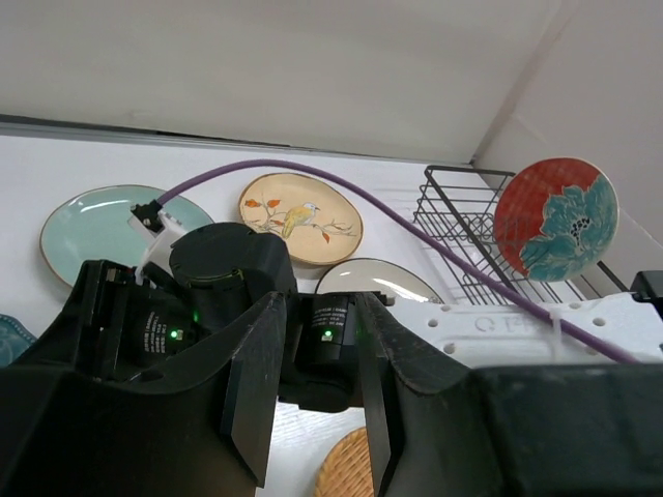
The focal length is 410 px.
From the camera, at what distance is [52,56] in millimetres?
546

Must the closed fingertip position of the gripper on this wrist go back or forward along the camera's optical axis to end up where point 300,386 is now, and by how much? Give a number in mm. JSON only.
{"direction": "forward", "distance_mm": 123}

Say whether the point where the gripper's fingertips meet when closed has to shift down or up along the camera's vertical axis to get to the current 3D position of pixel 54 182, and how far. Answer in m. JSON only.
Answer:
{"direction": "up", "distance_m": 0.111}

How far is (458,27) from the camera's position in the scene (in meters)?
0.755

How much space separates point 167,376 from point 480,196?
0.939 meters

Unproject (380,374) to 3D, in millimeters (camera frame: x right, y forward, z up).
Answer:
(9, 77, -23)

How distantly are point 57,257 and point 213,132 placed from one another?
1.215 feet

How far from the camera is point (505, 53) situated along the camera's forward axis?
0.844 m

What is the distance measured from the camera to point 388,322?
0.108 m

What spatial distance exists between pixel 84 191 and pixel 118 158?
3.38 inches

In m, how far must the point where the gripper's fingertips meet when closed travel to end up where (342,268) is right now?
0.435

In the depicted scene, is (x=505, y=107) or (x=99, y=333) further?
(x=505, y=107)

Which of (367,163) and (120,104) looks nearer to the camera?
(120,104)

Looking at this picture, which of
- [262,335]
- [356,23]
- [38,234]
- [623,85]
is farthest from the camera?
[623,85]

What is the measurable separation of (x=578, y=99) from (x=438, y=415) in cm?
98.1

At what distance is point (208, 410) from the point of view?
0.065 m

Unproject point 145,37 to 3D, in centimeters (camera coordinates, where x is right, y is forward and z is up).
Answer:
(-27.0, 57.2, 30.9)

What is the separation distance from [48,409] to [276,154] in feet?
2.478

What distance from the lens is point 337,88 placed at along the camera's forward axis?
754mm

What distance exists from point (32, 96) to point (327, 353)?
1.963 feet

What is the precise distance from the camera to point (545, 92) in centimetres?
88.6

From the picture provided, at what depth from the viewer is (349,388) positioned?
274mm

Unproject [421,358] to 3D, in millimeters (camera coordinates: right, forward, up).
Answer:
(18, 83, -21)

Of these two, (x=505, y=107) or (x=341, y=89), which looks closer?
(x=341, y=89)

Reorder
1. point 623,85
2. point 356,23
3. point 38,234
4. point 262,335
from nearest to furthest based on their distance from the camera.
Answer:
point 262,335 → point 38,234 → point 356,23 → point 623,85

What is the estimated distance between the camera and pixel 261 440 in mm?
108

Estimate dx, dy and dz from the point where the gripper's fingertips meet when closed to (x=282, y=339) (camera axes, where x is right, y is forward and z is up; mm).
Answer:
(-13, -4, -14)
